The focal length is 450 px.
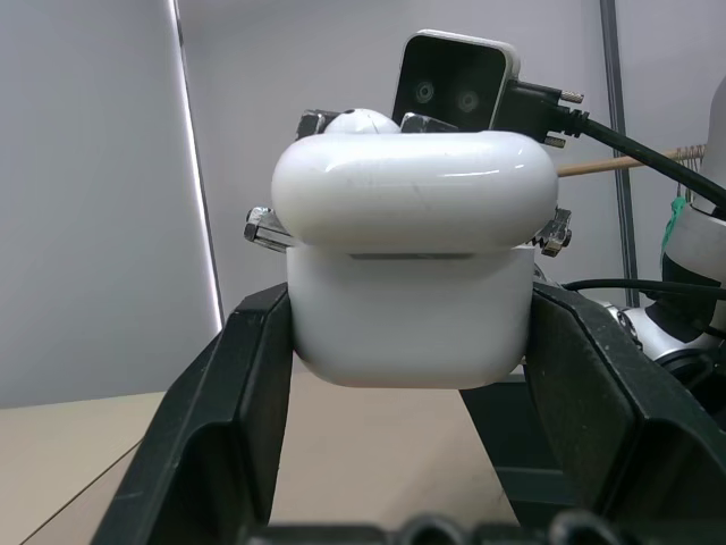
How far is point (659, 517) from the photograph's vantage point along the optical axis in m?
0.061

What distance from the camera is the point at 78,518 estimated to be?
0.375 metres

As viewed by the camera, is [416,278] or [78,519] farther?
[78,519]

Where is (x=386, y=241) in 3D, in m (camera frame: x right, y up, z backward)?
(0.004, 0.006, -0.076)

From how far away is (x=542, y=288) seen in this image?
87 mm

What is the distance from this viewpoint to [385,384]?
0.090 metres

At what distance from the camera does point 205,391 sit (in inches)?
2.48

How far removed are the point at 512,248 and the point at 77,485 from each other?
0.512 m

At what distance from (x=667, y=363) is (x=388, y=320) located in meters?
0.268

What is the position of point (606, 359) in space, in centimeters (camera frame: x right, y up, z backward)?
(3.6, -1.3, -6.5)

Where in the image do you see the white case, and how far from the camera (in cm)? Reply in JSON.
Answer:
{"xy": [408, 267], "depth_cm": 8.4}

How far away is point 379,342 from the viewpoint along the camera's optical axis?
3.45 inches

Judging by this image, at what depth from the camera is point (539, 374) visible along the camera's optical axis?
0.279 feet

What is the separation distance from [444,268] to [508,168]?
0.86 inches

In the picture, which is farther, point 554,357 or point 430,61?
point 430,61

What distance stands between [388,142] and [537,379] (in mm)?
53

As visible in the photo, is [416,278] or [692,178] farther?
[692,178]

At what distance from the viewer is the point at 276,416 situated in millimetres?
79
